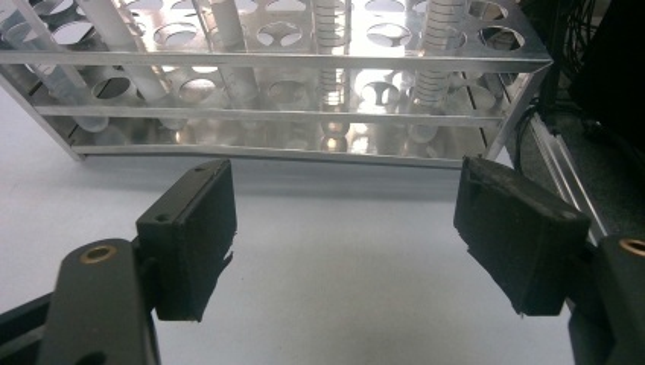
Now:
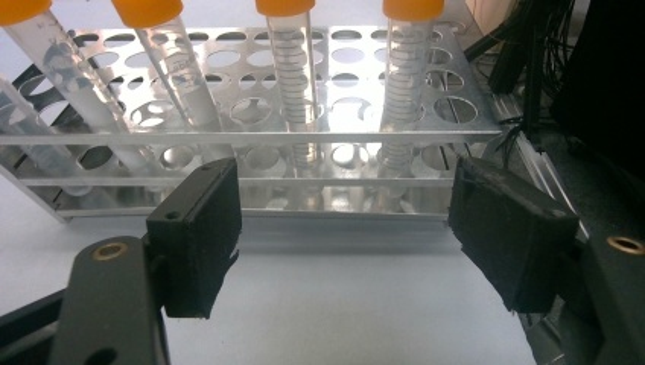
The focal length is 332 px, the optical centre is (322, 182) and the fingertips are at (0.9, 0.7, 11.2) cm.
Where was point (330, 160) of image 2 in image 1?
[357, 95]
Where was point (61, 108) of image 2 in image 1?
[83, 31]
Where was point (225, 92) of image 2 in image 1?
[253, 15]
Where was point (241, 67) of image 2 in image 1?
out of view
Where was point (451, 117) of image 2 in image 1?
[494, 47]
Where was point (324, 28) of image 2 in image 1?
out of view
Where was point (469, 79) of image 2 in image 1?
[513, 10]
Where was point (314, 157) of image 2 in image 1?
[341, 91]
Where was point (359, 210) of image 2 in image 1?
[384, 150]
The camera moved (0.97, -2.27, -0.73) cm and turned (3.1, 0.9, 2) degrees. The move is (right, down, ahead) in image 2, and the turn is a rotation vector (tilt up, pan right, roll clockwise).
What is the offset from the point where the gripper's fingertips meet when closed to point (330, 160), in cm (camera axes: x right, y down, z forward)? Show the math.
In image 1: (357, 95)
Lens distortion: small
With the camera's turn undone = (357, 95) rotated by (-3.1, -0.9, -2) degrees = (349, 113)
Disparity in y = 113 - 160 = -47 px
Pixels from centre = 113 - 182 = -69 px
Depth = (focal length * move down - pixels from centre * move ahead) / disparity = (332 * (-2.27) - (-69) * (-0.73)) / (-47) = (-753.64 - 50.37) / (-47) = -804.01 / (-47) = 17.1 cm
Right of the camera = (x - centre x) * depth / focal length = (330 - 322) * 17.1 / 332 = 0.4 cm
Down from the camera = (y - centre y) * depth / focal length = (160 - 182) * 17.1 / 332 = -1.1 cm
Offset = (right, down, depth) - fingertips = (0.4, -1.1, 17.1) - (0.9, 0.7, 11.2) = (-0.5, -1.8, 5.9) cm
Would the fingertips close on that exact spot? no
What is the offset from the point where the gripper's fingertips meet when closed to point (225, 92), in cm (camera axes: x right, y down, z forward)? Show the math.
In image 1: (253, 15)
Lens distortion: small
With the camera's turn undone = (253, 15) rotated by (-3.1, -0.9, -2) degrees = (244, 39)
Disparity in y = 39 - 92 = -53 px
Pixels from centre = 39 - 182 = -143 px
Depth = (focal length * move down - pixels from centre * move ahead) / disparity = (332 * (-2.27) - (-143) * (-0.73)) / (-53) = (-753.64 - 104.39) / (-53) = -858.03 / (-53) = 16.2 cm
Right of the camera = (x - centre x) * depth / focal length = (225 - 322) * 16.2 / 332 = -4.7 cm
Down from the camera = (y - centre y) * depth / focal length = (92 - 182) * 16.2 / 332 = -4.4 cm
Offset = (right, down, depth) - fingertips = (-4.7, -4.4, 16.2) - (0.9, 0.7, 11.2) = (-5.6, -5.1, 5.0) cm
Would the fingertips close on that exact spot? no
